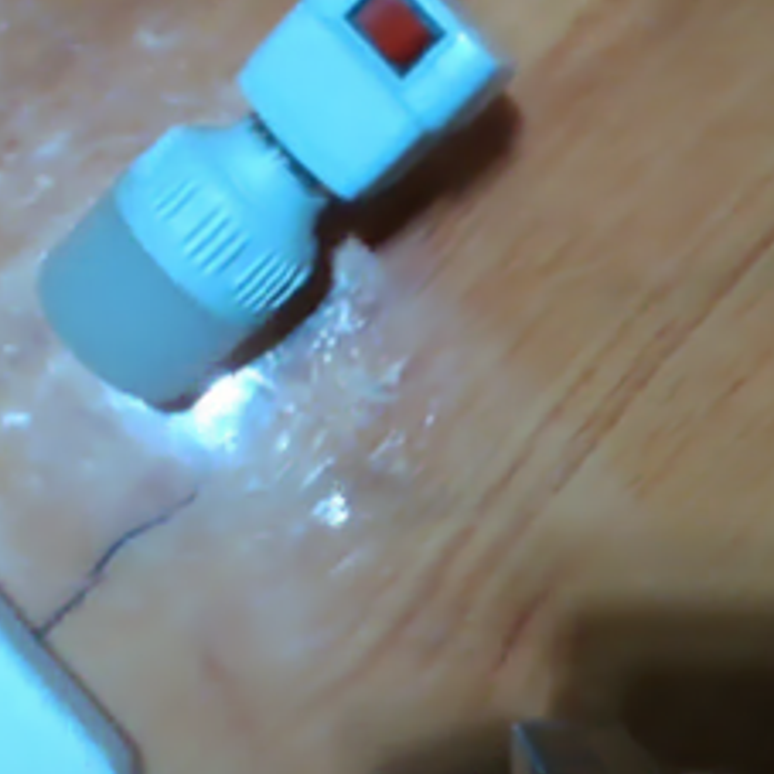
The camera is 401 mm above the work surface.
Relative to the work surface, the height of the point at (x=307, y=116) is 67 mm.
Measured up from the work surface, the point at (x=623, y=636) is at 0 mm.
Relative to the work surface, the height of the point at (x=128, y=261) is 52 mm.
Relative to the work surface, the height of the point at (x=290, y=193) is 55 mm.
